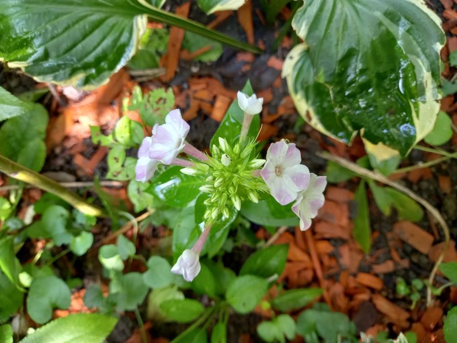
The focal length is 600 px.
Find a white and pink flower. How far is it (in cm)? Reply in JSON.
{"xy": [285, 172], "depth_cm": 26.8}
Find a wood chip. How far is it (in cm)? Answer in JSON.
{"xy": [414, 235], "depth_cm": 39.0}
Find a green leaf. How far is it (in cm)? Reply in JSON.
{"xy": [362, 219], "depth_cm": 38.7}
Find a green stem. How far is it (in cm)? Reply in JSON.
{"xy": [421, 165], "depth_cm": 38.5}
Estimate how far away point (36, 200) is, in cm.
39.0
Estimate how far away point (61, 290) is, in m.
0.352
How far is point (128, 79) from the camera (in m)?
0.403
